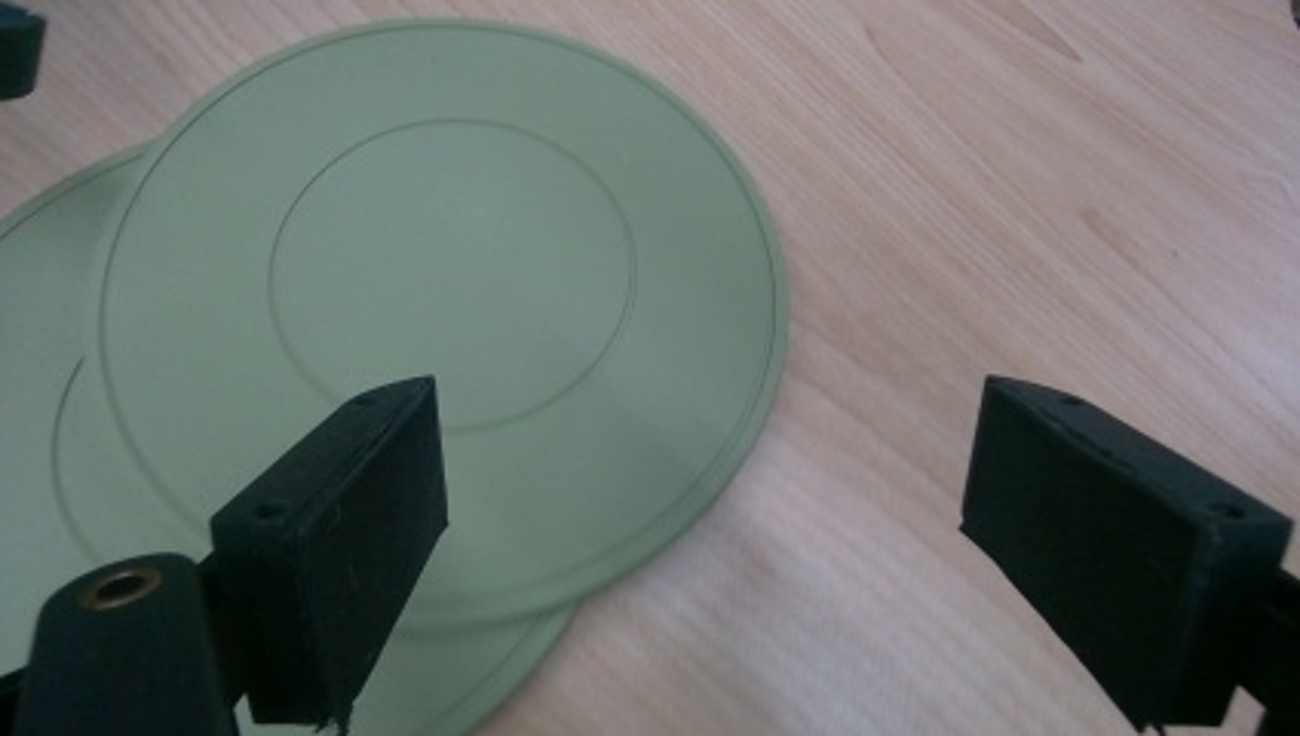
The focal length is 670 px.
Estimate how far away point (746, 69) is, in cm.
20.8
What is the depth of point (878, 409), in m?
0.173
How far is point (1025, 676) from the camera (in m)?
0.154
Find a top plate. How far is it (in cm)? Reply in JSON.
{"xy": [443, 277], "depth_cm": 15.6}
